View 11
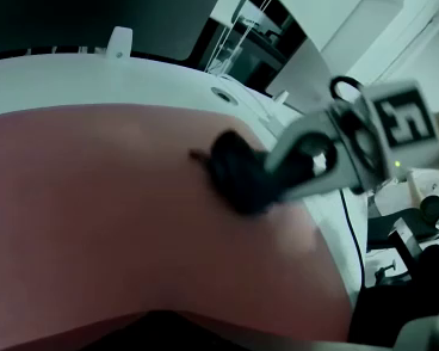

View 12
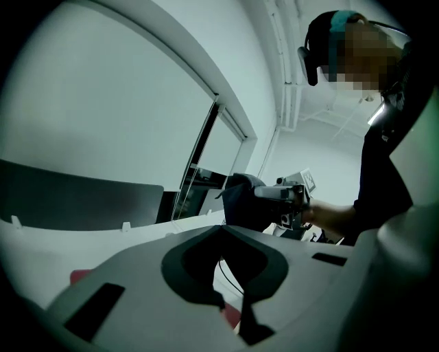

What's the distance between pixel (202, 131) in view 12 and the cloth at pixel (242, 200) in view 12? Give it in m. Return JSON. {"value_m": 0.698}
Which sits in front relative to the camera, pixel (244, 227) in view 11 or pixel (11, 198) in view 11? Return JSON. {"value": "pixel (11, 198) in view 11"}
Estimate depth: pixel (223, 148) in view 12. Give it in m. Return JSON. {"value_m": 1.147}
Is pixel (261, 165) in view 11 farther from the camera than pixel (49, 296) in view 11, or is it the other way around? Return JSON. {"value": "pixel (261, 165) in view 11"}
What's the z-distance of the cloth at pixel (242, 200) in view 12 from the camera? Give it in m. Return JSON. {"value_m": 0.220}
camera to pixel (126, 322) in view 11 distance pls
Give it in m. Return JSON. {"value_m": 0.070}
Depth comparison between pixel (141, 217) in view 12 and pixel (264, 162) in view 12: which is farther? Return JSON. {"value": "pixel (264, 162) in view 12"}
